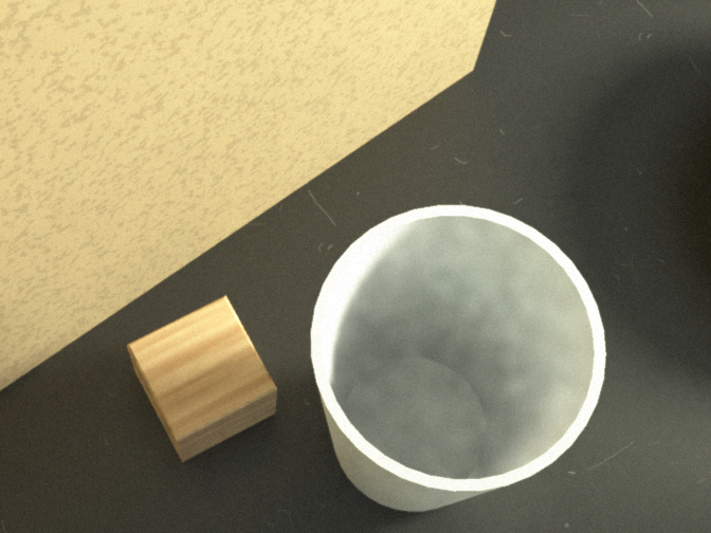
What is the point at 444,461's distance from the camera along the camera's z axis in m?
0.463

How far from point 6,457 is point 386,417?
5.10 inches

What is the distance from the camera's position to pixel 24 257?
1.261 ft

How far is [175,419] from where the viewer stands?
1.408ft

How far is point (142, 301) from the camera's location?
0.478 m

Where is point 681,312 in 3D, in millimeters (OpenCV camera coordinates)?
(119, 17, 492)

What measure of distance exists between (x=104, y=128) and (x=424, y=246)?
0.100 meters

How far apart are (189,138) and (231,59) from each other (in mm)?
35

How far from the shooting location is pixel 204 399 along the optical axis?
1.417ft

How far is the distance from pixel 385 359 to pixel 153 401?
82 millimetres

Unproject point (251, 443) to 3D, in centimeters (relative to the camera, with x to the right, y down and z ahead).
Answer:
(-3.6, 6.1, 46.4)

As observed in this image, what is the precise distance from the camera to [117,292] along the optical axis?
461mm

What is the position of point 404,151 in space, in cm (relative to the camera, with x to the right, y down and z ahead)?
(1.8, -4.3, 50.5)

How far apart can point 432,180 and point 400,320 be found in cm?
7.9

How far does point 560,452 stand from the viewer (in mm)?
357

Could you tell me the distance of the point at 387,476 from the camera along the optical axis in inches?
14.45

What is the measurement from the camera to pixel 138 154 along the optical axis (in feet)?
1.237

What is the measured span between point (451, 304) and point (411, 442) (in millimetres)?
60
